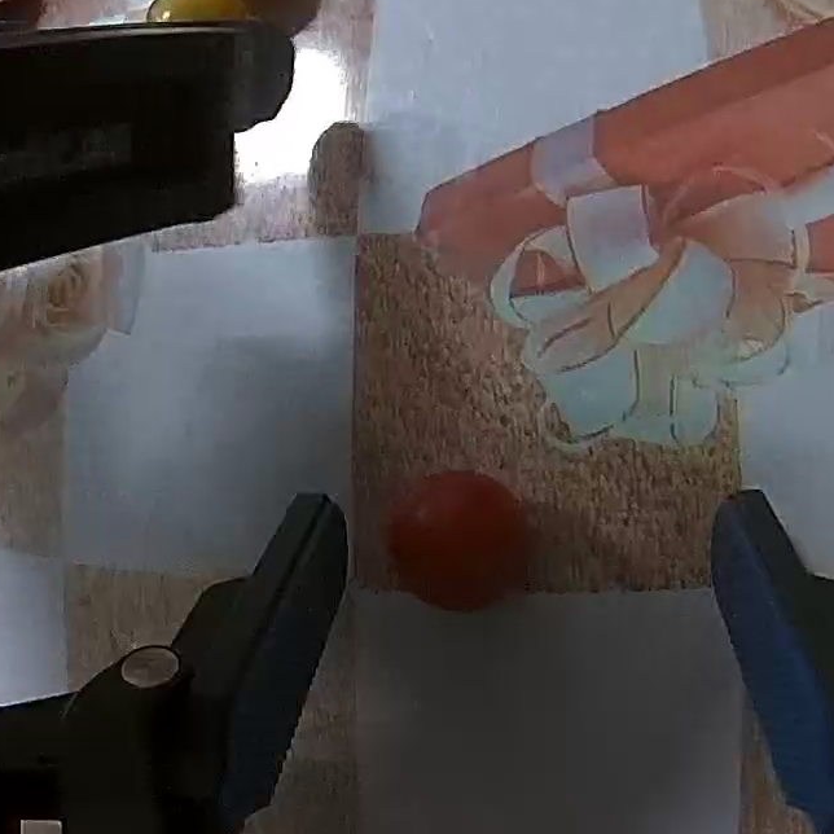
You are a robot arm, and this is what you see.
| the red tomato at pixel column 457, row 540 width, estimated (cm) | 2.2 |
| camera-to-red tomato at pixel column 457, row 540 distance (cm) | 11.4 |
